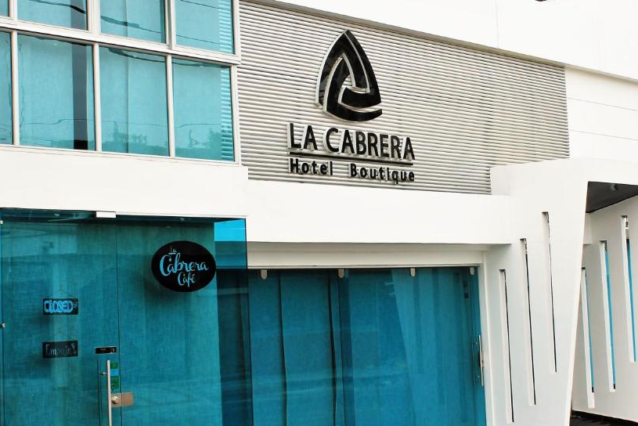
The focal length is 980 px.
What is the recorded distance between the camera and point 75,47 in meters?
8.49

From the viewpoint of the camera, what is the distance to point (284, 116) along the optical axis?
38.5 feet

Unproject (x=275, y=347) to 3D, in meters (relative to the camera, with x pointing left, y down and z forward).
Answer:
(0.51, 1.56, 11.46)

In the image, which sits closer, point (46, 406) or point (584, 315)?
point (46, 406)

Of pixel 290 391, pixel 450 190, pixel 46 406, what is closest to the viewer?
pixel 46 406

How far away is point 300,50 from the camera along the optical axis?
12048 mm

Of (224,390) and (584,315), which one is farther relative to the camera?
(584,315)

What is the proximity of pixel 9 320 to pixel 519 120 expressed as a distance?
919cm

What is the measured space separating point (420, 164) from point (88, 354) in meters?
6.26

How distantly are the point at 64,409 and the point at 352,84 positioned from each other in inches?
238

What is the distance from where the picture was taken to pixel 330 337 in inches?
475

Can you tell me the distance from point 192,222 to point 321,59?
12.7ft

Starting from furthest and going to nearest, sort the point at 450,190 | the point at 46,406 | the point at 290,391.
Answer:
the point at 450,190
the point at 290,391
the point at 46,406

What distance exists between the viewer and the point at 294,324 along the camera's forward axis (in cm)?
1172

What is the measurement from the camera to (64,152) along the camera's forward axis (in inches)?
324

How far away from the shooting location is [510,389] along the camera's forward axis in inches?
526

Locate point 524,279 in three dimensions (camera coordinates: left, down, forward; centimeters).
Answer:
(-280, 91, 1338)

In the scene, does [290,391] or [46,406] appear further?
[290,391]

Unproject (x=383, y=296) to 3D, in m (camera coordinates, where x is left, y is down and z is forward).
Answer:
(-0.83, 1.08, 12.75)

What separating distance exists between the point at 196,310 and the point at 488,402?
5846mm

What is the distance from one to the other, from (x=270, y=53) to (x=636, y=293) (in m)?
6.95

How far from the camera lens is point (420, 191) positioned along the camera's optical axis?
12681 mm

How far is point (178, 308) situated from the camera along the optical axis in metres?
9.04
